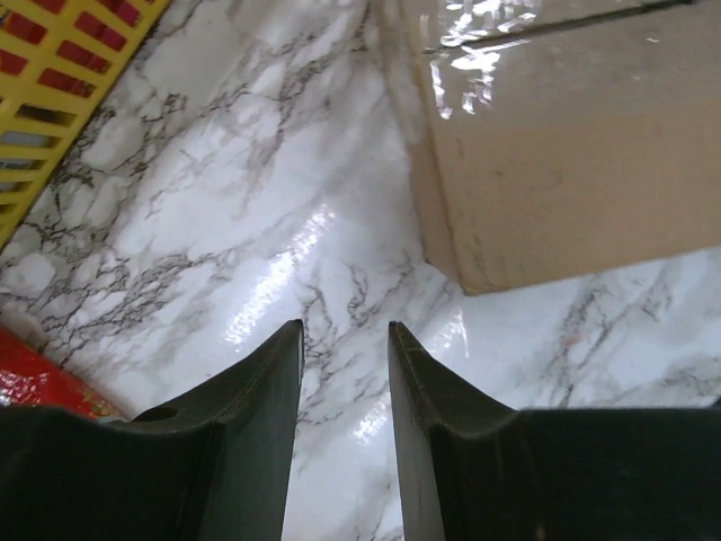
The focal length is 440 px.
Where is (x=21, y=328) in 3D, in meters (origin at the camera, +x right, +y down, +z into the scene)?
(-0.207, 0.032, 0.264)

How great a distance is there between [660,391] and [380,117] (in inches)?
9.10

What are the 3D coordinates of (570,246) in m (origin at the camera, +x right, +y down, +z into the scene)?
(0.070, -0.010, 0.149)

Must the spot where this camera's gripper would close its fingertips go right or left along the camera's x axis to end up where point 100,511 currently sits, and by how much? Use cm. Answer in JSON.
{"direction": "left", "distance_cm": 1.9}

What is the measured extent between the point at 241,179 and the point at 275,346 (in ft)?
0.52

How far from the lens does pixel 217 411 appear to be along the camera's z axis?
7.4cm

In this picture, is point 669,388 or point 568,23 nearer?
point 568,23

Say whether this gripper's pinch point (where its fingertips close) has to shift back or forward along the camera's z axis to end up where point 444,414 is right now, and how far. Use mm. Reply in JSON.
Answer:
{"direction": "back", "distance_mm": 76}

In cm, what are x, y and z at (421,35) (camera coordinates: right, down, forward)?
(1.9, -7.7, 14.0)

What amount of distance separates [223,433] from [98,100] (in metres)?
0.24

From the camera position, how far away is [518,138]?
0.14m

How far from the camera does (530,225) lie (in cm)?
14.8

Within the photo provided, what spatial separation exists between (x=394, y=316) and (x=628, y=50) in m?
0.17

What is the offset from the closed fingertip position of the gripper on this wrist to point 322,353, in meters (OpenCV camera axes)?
(-0.018, 0.027, 0.113)

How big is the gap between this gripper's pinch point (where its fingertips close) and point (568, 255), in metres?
0.08

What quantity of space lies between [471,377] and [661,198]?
149mm

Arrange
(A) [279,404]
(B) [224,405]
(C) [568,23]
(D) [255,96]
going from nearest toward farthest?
1. (B) [224,405]
2. (A) [279,404]
3. (C) [568,23]
4. (D) [255,96]

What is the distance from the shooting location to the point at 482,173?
0.477ft

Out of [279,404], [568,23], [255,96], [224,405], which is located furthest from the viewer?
[255,96]

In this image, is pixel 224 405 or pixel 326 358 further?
pixel 326 358

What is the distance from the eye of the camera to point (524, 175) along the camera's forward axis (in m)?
0.15

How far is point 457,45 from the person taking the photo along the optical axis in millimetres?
140

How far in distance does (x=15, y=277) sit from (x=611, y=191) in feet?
1.03

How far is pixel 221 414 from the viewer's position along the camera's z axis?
0.07 metres

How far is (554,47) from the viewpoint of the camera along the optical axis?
0.14 meters

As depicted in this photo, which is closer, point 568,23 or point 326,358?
point 568,23

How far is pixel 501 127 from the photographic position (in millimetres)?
143
